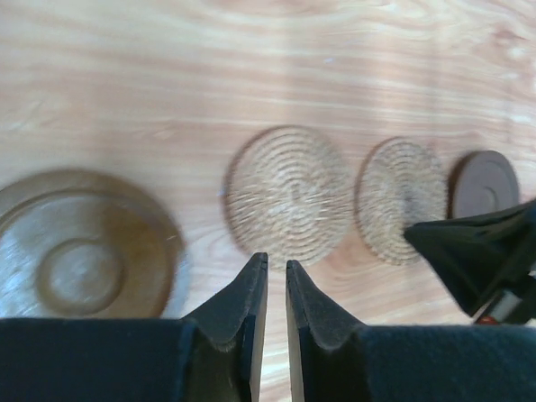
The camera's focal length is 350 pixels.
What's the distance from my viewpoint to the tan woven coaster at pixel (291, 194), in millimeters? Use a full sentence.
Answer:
Seen from the camera, the tan woven coaster at pixel (291, 194) lies at a depth of 244 mm.
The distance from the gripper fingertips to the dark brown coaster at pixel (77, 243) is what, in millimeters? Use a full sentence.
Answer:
The distance separating the dark brown coaster at pixel (77, 243) from the fingertips is 106 mm.
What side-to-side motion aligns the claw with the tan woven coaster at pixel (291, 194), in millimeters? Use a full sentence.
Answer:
Measured sideways from the fingers, the position of the tan woven coaster at pixel (291, 194) is 9 mm right.
